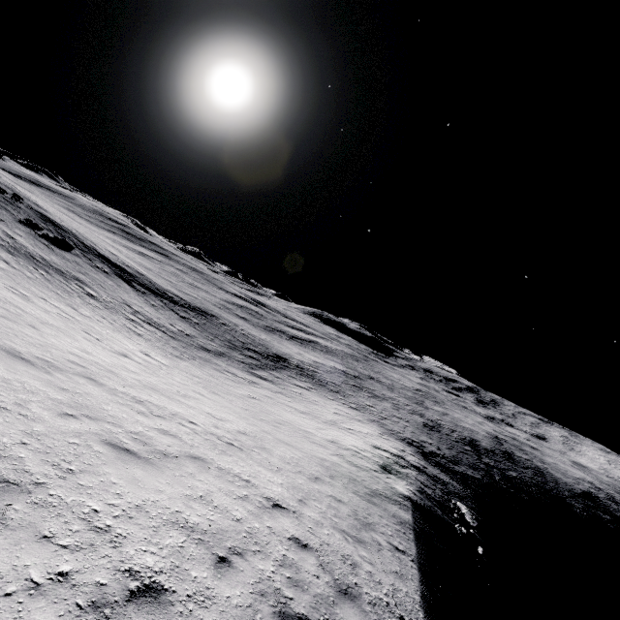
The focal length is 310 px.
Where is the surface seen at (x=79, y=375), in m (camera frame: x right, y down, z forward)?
(-6.40, 1.82, 8.62)

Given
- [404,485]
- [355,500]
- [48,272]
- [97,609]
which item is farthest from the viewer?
[48,272]

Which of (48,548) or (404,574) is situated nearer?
(48,548)

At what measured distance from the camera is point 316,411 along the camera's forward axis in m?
27.3

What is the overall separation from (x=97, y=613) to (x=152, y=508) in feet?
6.18

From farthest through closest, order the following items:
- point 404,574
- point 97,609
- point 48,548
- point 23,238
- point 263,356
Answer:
point 263,356 > point 23,238 > point 404,574 > point 48,548 > point 97,609

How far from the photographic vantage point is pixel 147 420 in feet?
26.2

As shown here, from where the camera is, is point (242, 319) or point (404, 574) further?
point (242, 319)

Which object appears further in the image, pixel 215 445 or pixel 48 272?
pixel 48 272

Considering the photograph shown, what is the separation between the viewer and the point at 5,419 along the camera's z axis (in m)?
4.86

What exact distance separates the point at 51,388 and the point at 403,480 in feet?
60.6

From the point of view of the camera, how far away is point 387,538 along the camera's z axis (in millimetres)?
9609

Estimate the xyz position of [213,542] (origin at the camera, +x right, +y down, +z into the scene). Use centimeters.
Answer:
(-149, 358, 478)

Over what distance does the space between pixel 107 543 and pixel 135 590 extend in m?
0.67

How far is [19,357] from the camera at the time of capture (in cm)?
750

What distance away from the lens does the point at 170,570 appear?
3.84 meters

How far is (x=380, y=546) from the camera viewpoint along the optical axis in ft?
28.5

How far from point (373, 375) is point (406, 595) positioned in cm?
6426

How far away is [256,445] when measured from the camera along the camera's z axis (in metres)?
11.1

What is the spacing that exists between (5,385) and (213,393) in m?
11.4

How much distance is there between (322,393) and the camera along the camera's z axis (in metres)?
36.0

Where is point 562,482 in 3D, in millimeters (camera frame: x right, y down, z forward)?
(39202, 26862, 48156)

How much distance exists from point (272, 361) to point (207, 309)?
16.7 m
